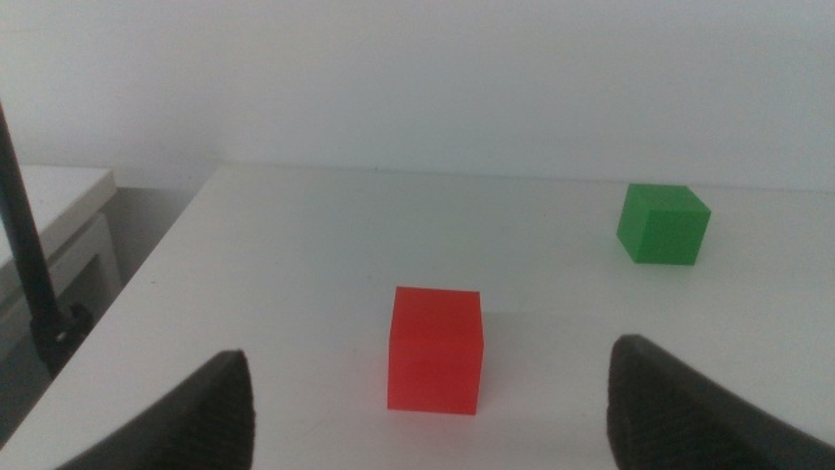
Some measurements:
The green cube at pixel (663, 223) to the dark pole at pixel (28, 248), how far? About 19.1 inches.
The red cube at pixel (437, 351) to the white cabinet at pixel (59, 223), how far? About 14.8 inches.
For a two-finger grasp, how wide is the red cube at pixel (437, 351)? Around 2.0 inches across.
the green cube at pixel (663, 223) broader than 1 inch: yes
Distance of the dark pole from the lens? 16.9 inches from the camera.
